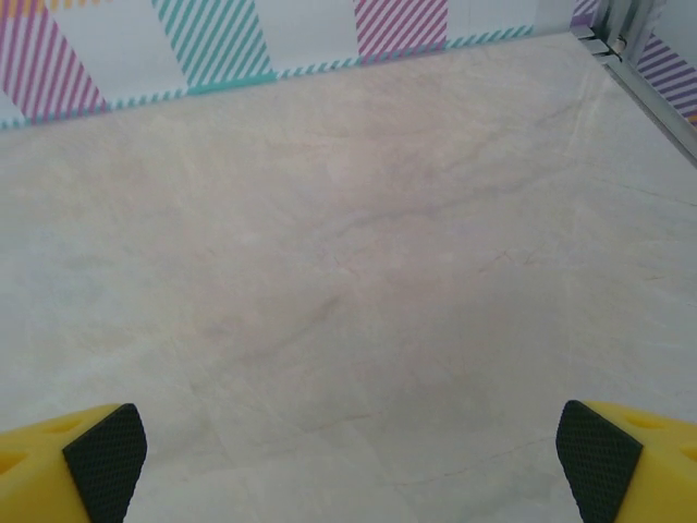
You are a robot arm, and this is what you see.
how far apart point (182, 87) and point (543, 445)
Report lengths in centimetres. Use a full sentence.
The distance separating point (182, 87) and point (543, 445) is roughly 42.4 cm.
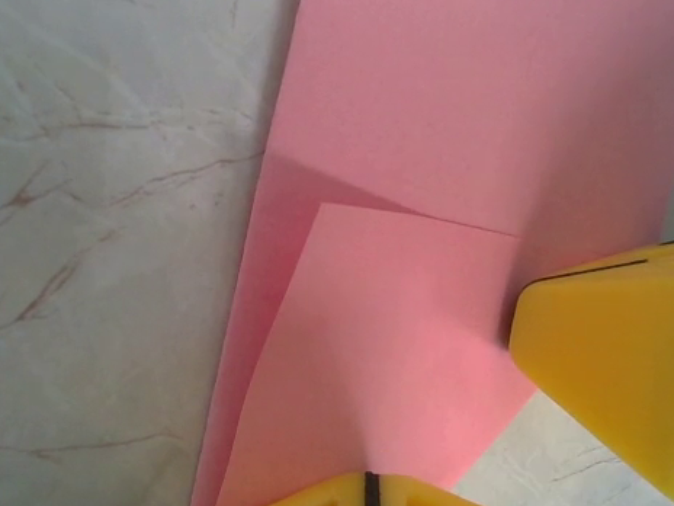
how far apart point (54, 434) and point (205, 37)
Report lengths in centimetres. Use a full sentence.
The distance separating point (54, 434) and point (205, 37) is roughly 4.9 cm.
